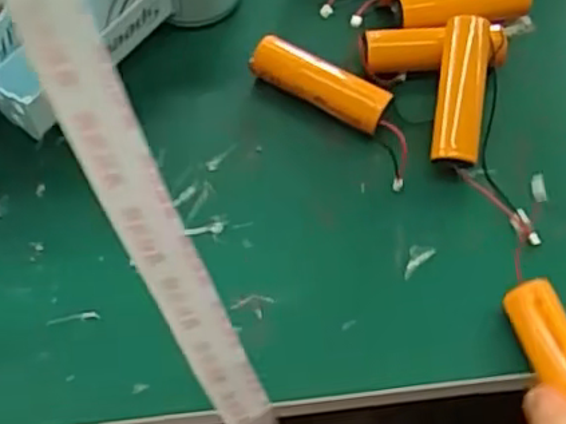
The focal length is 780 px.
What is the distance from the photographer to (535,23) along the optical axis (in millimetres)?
438

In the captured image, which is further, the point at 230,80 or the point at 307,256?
the point at 230,80

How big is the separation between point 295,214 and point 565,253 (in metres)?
0.14

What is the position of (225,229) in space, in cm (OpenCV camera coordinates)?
(-2.7, 0.8, 36.3)

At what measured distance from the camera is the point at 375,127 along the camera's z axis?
0.38 metres

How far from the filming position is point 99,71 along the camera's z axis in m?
0.21

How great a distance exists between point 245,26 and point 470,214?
0.16 meters

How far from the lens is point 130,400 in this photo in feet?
1.07

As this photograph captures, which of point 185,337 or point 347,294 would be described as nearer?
point 185,337

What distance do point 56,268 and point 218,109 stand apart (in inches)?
4.33

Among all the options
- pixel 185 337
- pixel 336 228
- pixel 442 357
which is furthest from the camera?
pixel 336 228

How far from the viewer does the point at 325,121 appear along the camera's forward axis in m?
0.39

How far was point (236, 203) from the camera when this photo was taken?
0.37 m

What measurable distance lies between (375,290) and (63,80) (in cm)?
18.2

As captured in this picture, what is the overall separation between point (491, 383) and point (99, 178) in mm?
192

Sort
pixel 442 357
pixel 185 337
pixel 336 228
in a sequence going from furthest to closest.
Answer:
pixel 336 228 → pixel 442 357 → pixel 185 337

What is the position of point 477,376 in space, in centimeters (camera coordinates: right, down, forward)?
(8.3, 7.0, 32.9)

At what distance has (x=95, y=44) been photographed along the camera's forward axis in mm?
210

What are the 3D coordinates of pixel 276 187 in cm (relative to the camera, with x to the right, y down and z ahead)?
(-0.3, -1.2, 37.5)

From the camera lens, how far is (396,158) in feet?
1.23

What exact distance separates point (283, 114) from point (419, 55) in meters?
0.07

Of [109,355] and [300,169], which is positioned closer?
[109,355]

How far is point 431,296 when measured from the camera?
0.34 m
